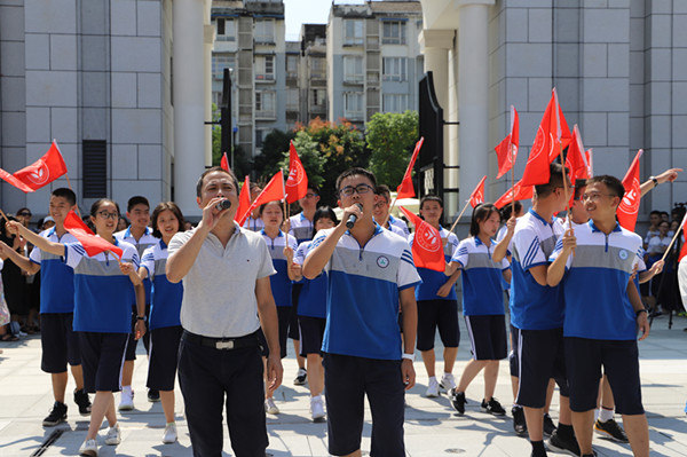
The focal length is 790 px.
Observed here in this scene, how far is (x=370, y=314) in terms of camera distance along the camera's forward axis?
4.39 meters

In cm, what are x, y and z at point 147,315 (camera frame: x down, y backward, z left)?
(93, -838, 209)

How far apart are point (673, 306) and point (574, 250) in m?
11.8

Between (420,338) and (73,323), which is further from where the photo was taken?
(420,338)

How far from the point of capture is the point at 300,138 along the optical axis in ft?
185

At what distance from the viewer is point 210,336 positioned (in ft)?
13.6

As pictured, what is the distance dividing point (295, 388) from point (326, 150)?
49.3m

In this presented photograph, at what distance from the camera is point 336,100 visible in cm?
7031

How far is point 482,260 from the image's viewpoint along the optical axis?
298 inches

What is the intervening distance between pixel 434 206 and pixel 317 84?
68.0m

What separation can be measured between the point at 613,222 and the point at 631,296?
714mm

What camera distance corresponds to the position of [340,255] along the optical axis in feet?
14.6

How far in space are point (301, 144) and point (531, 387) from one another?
50278 mm

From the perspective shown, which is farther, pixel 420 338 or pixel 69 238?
pixel 420 338

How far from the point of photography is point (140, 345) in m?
11.9

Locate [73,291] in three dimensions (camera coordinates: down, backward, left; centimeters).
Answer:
(56, -697, 239)

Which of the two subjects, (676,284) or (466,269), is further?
(676,284)

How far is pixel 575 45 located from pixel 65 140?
387 inches

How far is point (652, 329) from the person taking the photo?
1412 centimetres

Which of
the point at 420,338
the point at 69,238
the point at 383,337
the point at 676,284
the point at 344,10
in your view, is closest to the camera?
the point at 383,337

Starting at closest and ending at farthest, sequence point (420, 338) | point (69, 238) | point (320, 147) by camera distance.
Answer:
point (69, 238) < point (420, 338) < point (320, 147)

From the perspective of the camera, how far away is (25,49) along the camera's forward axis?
1432 cm

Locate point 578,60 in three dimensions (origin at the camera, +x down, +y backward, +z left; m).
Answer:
(-3.29, -15.42, -4.60)
